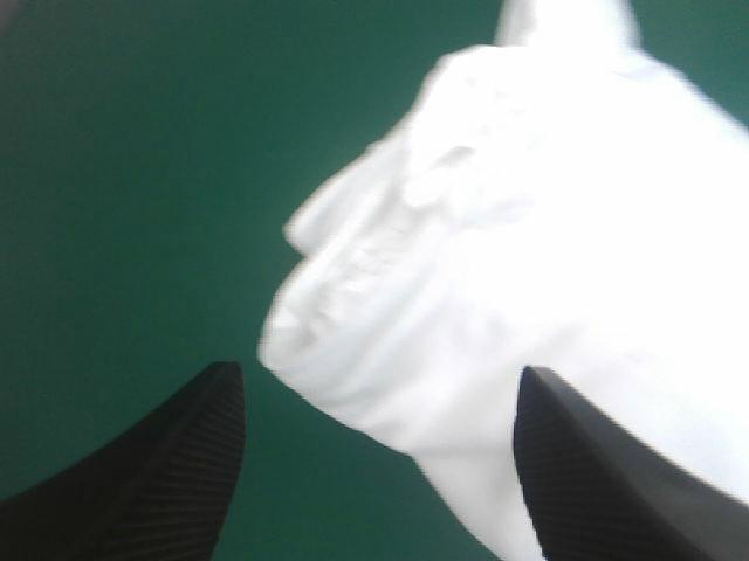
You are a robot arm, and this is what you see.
With 99 mm more along my pointing direction, would I still be short of the fabric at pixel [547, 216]?
[A] No
[B] Yes
=> [B]
Which horizontal and vertical shift centers the end effector on the fabric?
[A] right: 72 mm, up: 1 mm
[B] left: 72 mm, up: 1 mm
=> [A]
